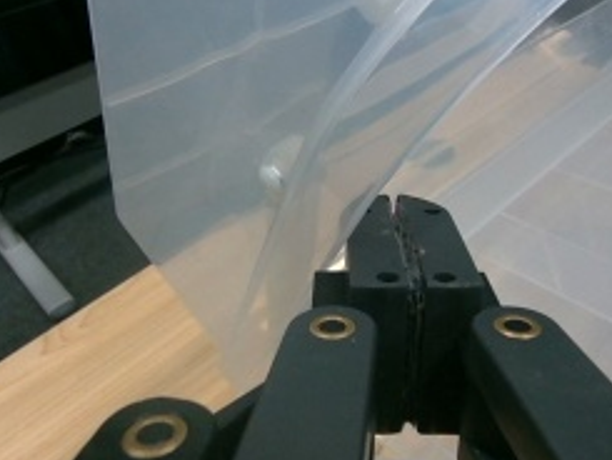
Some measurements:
Prompt: which of the surface at column 390, row 226 and the surface at column 298, row 413 does the camera see from farther away
a: the surface at column 298, row 413
b: the surface at column 390, row 226
Response: b

Prompt: How far into the scene is the surface at column 66, row 278, counting from the camera?
a: 1498 mm
b: 4676 mm
c: 2647 mm
Response: a

Prompt: Tell me how far it is between the surface at column 118, row 273 and the surface at column 73, row 396.
a: 1181 mm
b: 697 mm
Response: a

Prompt: quick q: the surface at column 523, row 441 under 28 mm from the cam?
a: No
b: Yes
Response: a

